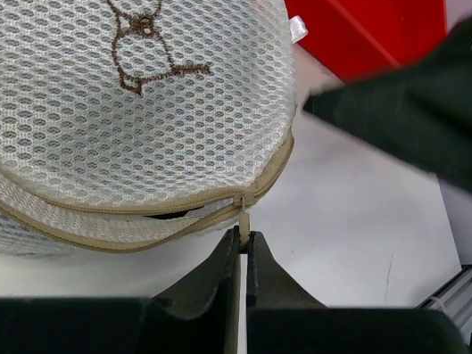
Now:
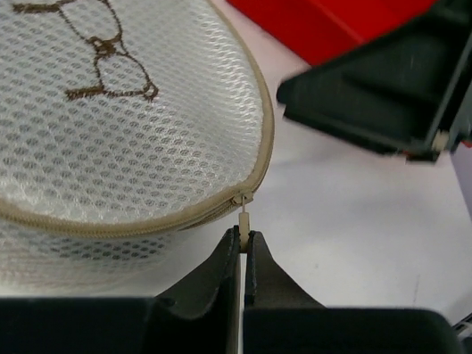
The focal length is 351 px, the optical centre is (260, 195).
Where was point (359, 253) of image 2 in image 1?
[334, 237]
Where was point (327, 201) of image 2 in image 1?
[302, 185]
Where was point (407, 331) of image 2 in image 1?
on the gripper
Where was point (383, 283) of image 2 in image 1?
[357, 266]
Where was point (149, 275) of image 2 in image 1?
[112, 277]
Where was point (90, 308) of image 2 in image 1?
on the gripper
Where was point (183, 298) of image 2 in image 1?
on the gripper
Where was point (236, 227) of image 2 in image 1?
on the gripper
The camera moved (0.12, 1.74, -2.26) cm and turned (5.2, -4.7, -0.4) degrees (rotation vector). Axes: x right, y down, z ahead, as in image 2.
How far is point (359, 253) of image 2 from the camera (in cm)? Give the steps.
Match in image 1: (334, 237)
Lens distortion: small
With the camera's turn undone = (334, 237) rotated by (-5.2, 4.7, 0.4) degrees = (366, 272)
Disparity in y = 272 - 253 = 19 px
Pixels from centre = 272 - 195 = 77 px
Depth = (focal length × move down - pixels from centre × move ahead) / disparity = (351 × 1.74 - 77 × (-2.26)) / 19 = (610.74 - (-174.02)) / 19 = 784.76 / 19 = 41.3 cm
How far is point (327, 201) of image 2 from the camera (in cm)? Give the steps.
Match in image 1: (302, 185)
Lens distortion: small
With the camera's turn undone = (302, 185) rotated by (-5.2, 4.7, 0.4) degrees = (332, 217)
Disparity in y = 217 - 201 = 16 px
Pixels from centre = 217 - 195 = 22 px
Depth = (focal length × move down - pixels from centre × move ahead) / disparity = (351 × 1.74 - 22 × (-2.26)) / 16 = (610.74 - (-49.72)) / 16 = 660.46 / 16 = 41.3 cm
